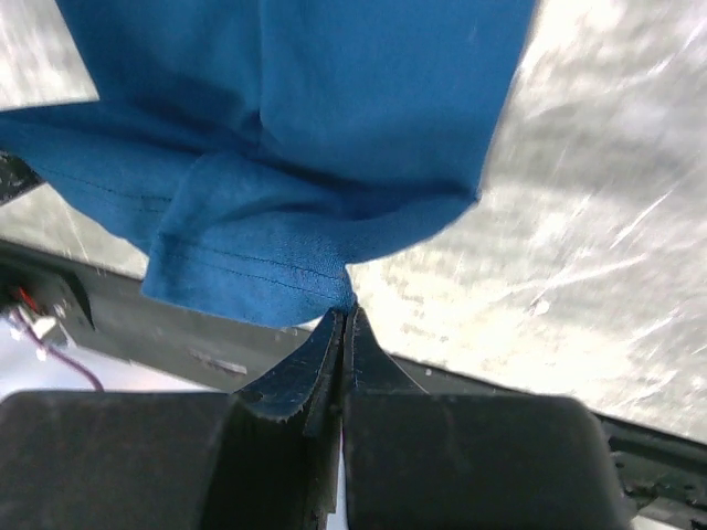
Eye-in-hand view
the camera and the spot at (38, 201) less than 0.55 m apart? yes
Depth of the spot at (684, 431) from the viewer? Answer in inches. Maybe 9.8 in.
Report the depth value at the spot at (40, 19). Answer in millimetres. The camera is 207 mm from the spot at (40, 19).
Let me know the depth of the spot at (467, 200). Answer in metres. 0.186 m, roughly.
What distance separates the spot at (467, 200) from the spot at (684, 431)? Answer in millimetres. approx 197 mm
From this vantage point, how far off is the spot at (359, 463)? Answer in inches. Maybe 1.2 in.
